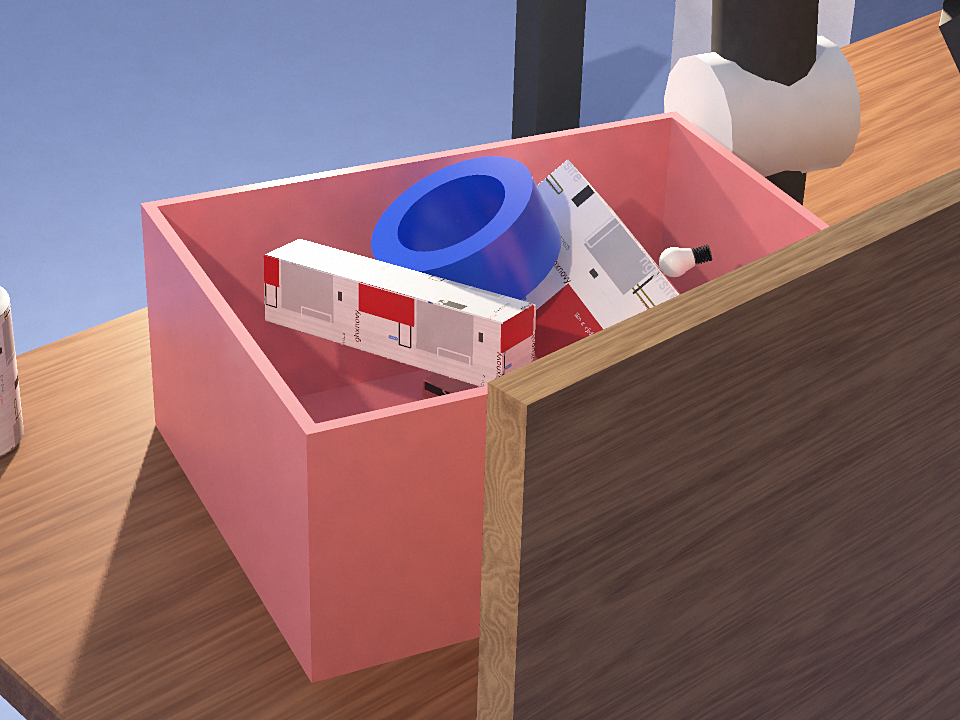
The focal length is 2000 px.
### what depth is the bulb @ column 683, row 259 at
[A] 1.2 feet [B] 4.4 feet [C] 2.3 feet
B

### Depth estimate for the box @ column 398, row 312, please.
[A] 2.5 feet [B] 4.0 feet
B

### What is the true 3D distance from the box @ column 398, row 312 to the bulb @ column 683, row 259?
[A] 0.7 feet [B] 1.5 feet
A

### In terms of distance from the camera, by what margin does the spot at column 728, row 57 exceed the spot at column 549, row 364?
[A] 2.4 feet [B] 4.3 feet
A

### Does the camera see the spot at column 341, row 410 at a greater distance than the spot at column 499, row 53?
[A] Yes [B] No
B

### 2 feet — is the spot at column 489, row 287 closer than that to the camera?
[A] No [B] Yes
A

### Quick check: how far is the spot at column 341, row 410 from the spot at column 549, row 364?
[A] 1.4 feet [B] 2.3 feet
B

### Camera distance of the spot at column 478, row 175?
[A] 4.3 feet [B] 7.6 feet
A

